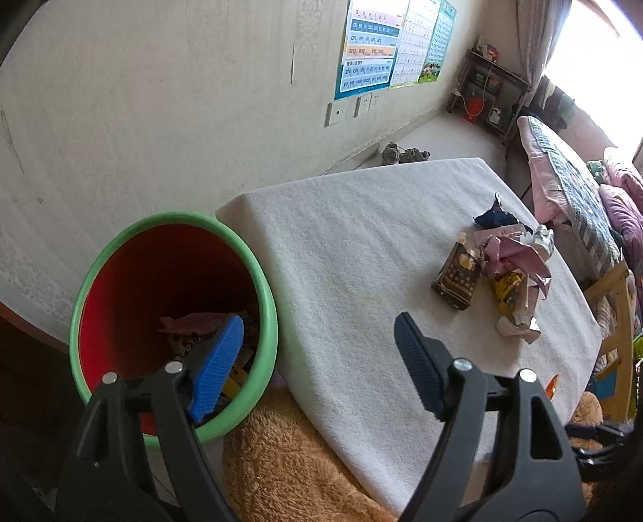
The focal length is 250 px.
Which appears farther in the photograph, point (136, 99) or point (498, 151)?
point (498, 151)

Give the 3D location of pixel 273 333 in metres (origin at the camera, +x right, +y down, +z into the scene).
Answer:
(-0.039, 0.067, 0.198)

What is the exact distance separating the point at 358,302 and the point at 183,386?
0.199 metres

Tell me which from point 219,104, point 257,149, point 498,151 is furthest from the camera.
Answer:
point 498,151

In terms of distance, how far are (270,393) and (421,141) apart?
5.317 feet

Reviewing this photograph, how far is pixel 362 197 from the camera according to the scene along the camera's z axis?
0.333 m

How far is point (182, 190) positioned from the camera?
46.4 cm

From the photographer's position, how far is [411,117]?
1311 millimetres

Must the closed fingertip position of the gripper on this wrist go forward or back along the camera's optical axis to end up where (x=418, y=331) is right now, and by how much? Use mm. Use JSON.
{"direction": "back", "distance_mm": 39}

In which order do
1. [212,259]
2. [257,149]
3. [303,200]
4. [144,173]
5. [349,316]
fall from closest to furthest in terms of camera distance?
[349,316], [212,259], [303,200], [144,173], [257,149]

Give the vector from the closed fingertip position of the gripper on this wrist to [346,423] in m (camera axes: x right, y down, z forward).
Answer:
(0.023, 0.111, 0.044)

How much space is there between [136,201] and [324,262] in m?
0.396

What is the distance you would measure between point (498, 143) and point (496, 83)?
2.204 ft

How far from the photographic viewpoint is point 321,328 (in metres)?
0.226

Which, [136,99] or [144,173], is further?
[144,173]

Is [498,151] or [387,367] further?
[498,151]

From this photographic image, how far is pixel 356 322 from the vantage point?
23.3 cm

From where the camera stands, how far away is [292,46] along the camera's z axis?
416 millimetres

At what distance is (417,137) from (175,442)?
1.711m

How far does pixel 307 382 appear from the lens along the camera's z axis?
19.6 cm

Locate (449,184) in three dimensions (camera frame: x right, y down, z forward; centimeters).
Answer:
(23.1, -12.1, 38.4)

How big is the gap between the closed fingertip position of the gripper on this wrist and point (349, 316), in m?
0.113

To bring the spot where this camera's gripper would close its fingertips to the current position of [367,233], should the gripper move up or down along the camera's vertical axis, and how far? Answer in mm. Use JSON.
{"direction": "up", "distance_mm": 58}

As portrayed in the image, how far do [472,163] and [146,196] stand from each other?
2.274 feet

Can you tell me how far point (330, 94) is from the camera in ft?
2.090

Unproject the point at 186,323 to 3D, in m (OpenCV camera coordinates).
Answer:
(-0.212, 0.113, 0.341)

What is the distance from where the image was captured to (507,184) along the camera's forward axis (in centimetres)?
119.2
